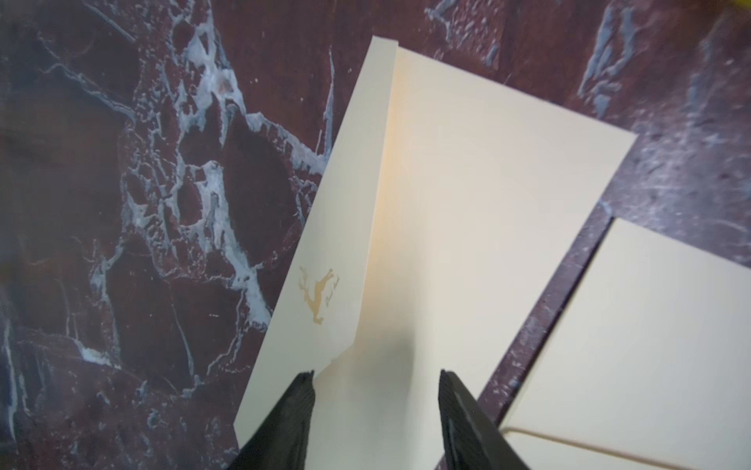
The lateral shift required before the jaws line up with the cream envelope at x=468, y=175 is 1.6 inches to the right.
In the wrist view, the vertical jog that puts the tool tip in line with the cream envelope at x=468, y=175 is 2.3 inches up.
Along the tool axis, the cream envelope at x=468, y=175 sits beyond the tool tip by 1.9 inches.
